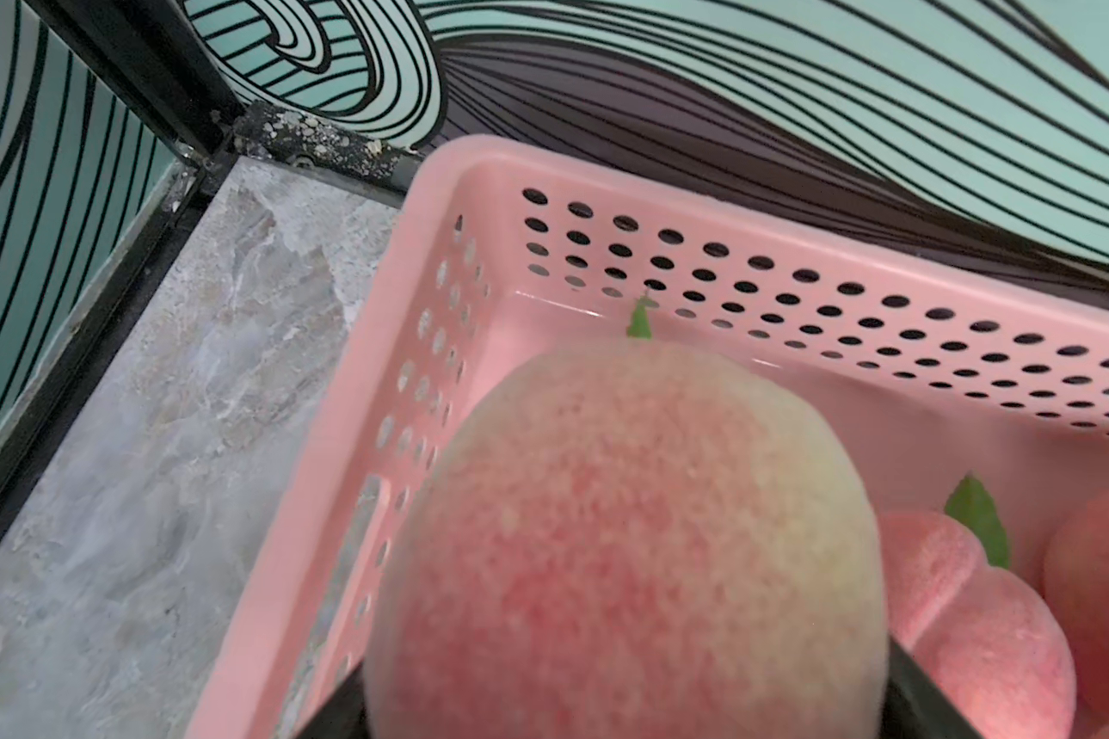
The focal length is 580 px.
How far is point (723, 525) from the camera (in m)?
0.065
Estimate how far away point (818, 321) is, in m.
0.205
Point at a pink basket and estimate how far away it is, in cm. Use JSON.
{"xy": [958, 373], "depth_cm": 21.3}
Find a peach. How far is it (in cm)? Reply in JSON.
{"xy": [625, 656], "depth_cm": 5.9}
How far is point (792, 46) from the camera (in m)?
0.176
